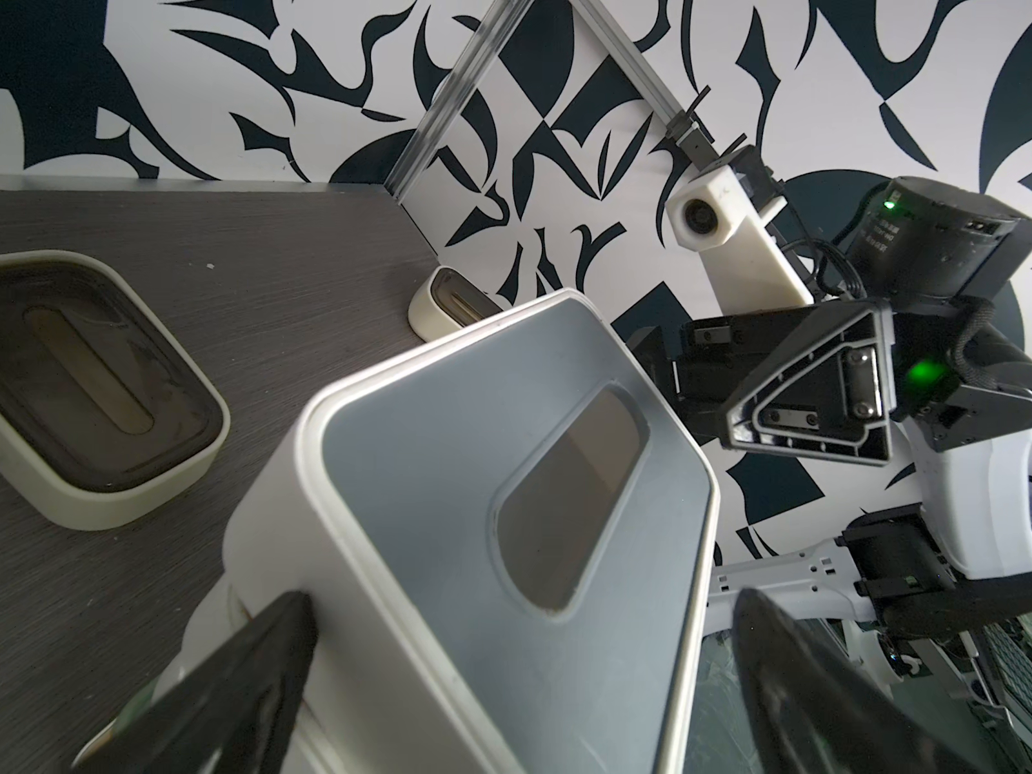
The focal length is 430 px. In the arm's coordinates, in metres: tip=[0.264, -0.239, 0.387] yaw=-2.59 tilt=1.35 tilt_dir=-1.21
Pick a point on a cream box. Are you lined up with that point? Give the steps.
Cream box: at (62, 382)
Going straight down, the gripper lands at: (492, 627)
Gap right in the image ≈ -0.177 m
Gap up in the image ≈ 0.186 m
Image right, in the arm's axes = (cos(yaw), sin(yaw)) = (cos(-2.59), sin(-2.59)) = (-0.852, -0.524)
Image up, in the arm's axes = (-sin(yaw), cos(yaw)) = (0.524, -0.852)
Move = gap right × image right + gap up × image up = -0.177 × (-0.852, -0.524) + 0.186 × (0.524, -0.852) = (0.248, -0.066) m
Target = tip + move = (0.264, -0.239) + (0.248, -0.066) = (0.512, -0.305) m
Distance to move = √(0.248² + (-0.066)²) = 0.257 m
Lined up (within 0.02 m)? 0.257 ≥ 0.02, so no
